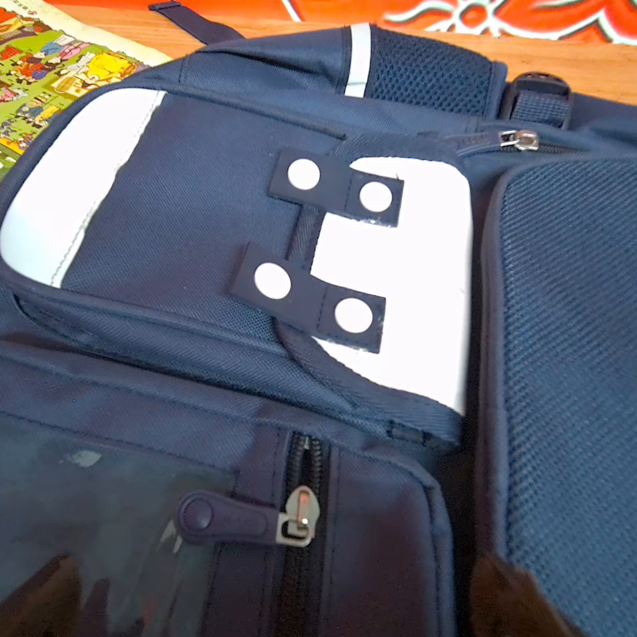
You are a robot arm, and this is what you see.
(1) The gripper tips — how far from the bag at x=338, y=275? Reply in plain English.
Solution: My estimate: 10.0 cm.
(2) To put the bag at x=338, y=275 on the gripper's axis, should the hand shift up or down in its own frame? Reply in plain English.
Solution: Shift up.
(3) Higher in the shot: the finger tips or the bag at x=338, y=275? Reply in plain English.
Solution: In the shot, the bag at x=338, y=275 appears higher than the finger tips.
